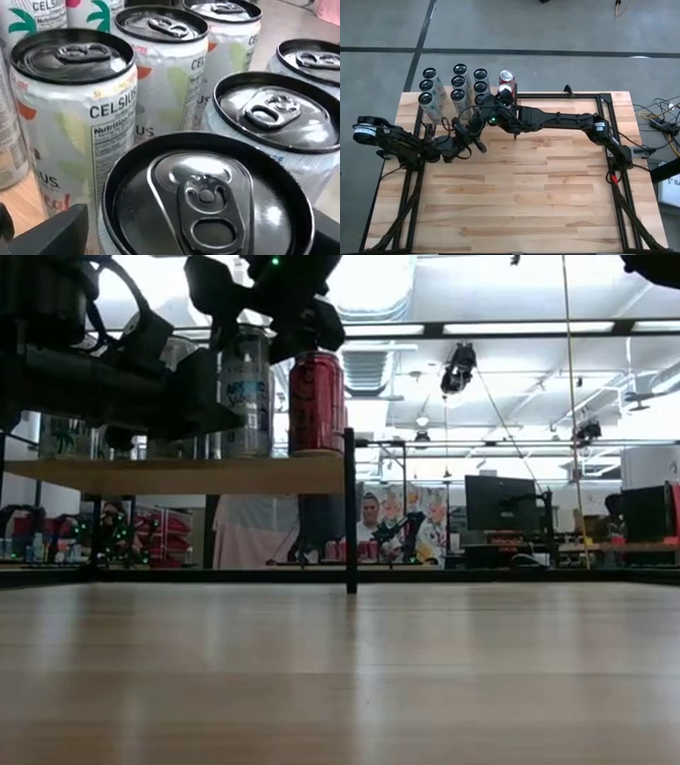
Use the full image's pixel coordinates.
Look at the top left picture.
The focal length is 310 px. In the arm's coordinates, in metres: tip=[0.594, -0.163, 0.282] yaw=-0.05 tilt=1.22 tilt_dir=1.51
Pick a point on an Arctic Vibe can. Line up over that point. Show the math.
Arctic Vibe can: at (201, 235)
Spot straight below the gripper: (186, 218)
Gap right in the image ≈ 0.000 m
Gap up in the image ≈ -0.024 m
Image right, in the arm's axes = (cos(yaw), sin(yaw)) = (cos(-0.05), sin(-0.05)) = (0.999, -0.050)
Image up, in the arm's axes = (-sin(yaw), cos(yaw)) = (0.050, 0.999)
Move = gap right × image right + gap up × image up = 0.000 × (0.999, -0.050) + (-0.024) × (0.050, 0.999) = (-0.001, -0.024) m
New position = tip + move = (0.594, -0.163) + (-0.001, -0.024) = (0.593, -0.187) m
Distance to move = √((-0.001)² + (-0.024)²) = 0.024 m
Lined up before the move (within 0.02 m)? 0.024 ≥ 0.02, so no
